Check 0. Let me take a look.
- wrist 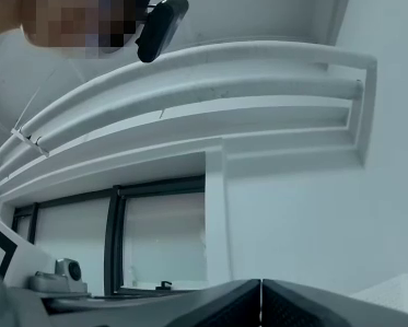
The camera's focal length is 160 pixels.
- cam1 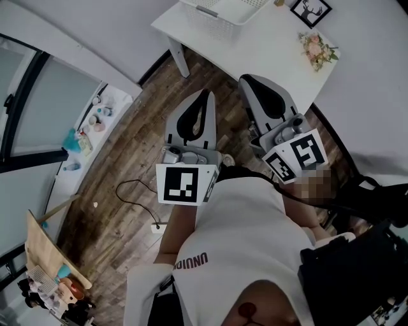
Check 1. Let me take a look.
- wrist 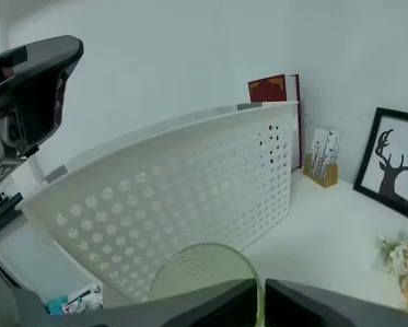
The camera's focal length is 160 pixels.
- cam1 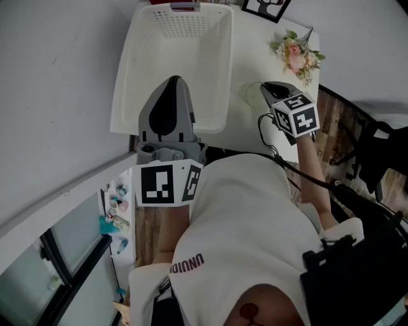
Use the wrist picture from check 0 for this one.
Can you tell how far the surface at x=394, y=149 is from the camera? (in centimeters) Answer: 46.9 centimetres
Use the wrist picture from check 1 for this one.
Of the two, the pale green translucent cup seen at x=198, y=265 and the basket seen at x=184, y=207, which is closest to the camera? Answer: the pale green translucent cup
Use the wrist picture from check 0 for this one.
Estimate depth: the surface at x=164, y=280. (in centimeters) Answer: 96.2 centimetres
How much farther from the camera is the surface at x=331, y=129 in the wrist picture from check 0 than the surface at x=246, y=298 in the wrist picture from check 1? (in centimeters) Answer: 86.2 centimetres
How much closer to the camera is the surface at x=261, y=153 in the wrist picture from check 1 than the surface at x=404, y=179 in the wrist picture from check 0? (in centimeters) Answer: 18.4 centimetres
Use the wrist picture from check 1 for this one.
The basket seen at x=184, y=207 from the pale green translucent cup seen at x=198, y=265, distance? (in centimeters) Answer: 6.7 centimetres
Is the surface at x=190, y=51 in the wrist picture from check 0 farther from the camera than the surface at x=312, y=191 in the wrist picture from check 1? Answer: yes
